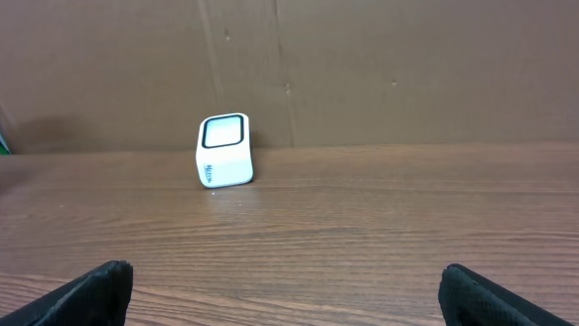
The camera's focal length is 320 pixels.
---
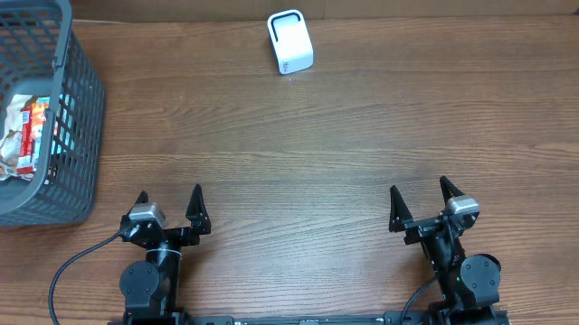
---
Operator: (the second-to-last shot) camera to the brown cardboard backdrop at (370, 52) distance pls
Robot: 540 millimeters
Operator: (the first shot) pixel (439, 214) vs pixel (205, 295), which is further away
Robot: pixel (439, 214)
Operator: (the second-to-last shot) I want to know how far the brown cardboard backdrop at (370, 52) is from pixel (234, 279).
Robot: 416 millimeters
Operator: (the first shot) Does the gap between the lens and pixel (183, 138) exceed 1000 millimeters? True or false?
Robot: false
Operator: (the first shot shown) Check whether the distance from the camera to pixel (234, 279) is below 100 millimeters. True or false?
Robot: false
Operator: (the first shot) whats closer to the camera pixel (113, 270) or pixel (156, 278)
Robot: pixel (113, 270)
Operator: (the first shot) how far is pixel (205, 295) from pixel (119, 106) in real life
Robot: 558 millimeters
